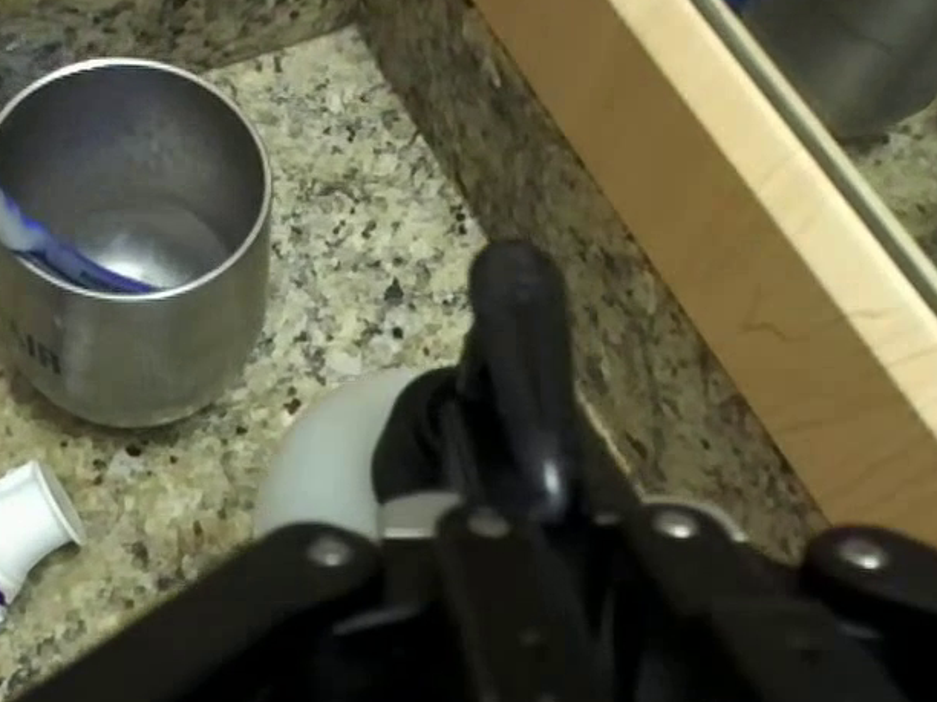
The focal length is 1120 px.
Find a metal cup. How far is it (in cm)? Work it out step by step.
Location: (126, 155)
Opposite edges: (126, 60), (126, 425)
Apparent size = 425 − 60 = 365 px
Physical size ≈ 11.1 cm
Distance from the camera = focal length × physical size ÷ apparent size = 1120 × 11.1 ÷ 365 = 34.1 cm
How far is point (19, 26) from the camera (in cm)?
38.6
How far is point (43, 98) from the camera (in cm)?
31.7
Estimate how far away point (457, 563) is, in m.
0.119
